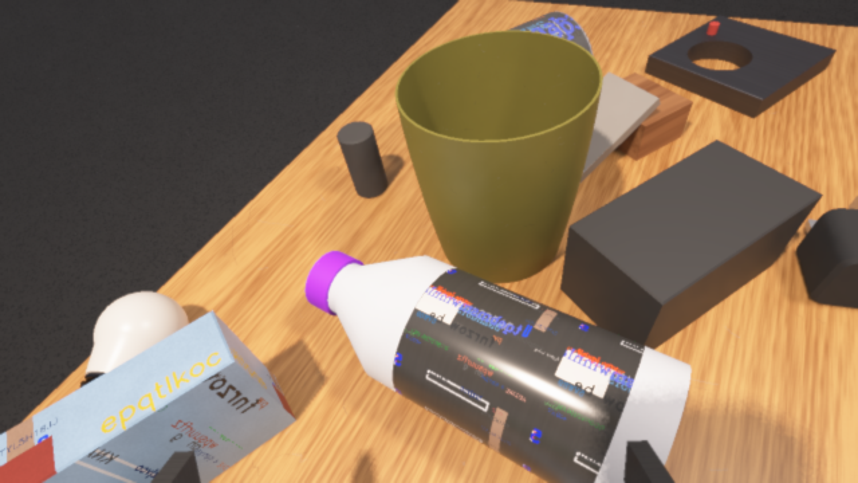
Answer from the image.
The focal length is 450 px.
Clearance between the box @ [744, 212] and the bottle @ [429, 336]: 1.2 cm
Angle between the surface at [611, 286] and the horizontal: 90°
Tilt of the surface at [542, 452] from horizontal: 63°
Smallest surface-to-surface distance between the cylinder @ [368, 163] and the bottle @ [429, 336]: 7.5 cm
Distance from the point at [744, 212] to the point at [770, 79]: 18.0 cm
